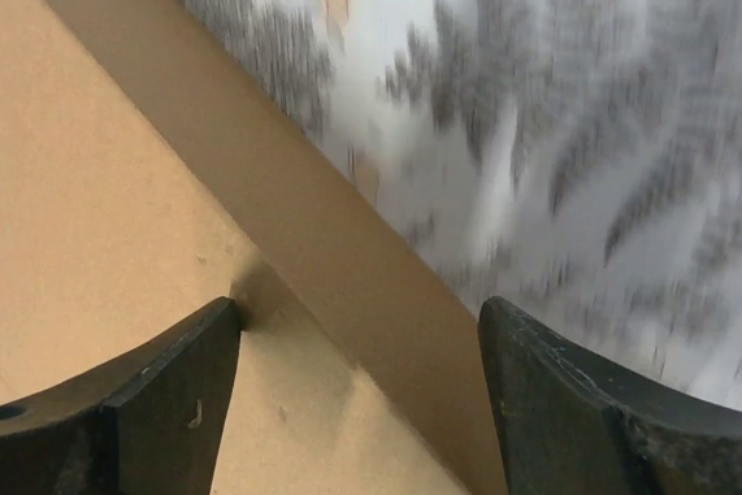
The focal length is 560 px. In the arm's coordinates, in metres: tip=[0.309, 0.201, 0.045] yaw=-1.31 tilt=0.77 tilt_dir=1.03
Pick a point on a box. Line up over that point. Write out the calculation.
Box: pixel (133, 198)
Spot straight below the gripper: (359, 306)
Offset right in the image ≈ -0.062 m
Offset up in the image ≈ 0.026 m
Image right, in the arm's axes = (cos(yaw), sin(yaw)) = (cos(-1.31), sin(-1.31)) = (0.258, -0.966)
Image up, in the arm's axes = (-sin(yaw), cos(yaw)) = (0.966, 0.258)
Move = offset right × image right + offset up × image up = -0.062 × (0.258, -0.966) + 0.026 × (0.966, 0.258) = (0.009, 0.067) m
New position = tip + move = (0.309, 0.201) + (0.009, 0.067) = (0.318, 0.268) m
Length of the move = √(0.009² + 0.067²) = 0.068 m
Lined up already (within 0.02 m)? 0.068 ≥ 0.02, so no
